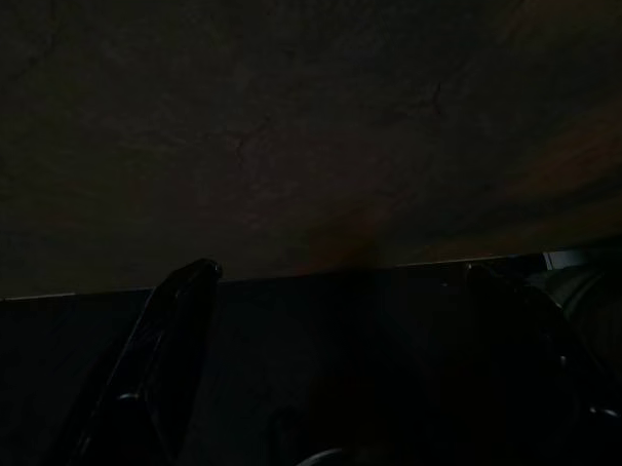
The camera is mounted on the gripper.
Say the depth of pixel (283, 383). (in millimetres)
702mm from the camera.
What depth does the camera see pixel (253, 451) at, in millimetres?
Roughly 656mm.
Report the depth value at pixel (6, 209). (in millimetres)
I'd estimate 316mm.
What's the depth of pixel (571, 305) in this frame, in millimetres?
It's about 788mm away.
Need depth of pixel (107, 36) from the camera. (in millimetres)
Close to 170mm.
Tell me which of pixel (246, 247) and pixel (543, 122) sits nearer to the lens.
Pixel (543, 122) is nearer the lens.
